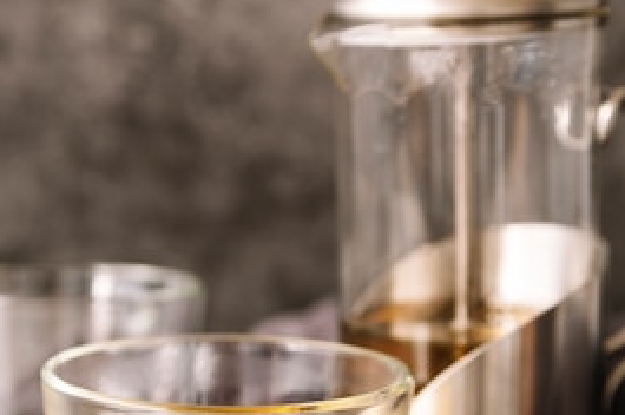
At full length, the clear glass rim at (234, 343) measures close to 3.7 inches.
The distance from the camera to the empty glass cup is 32.6 inches.
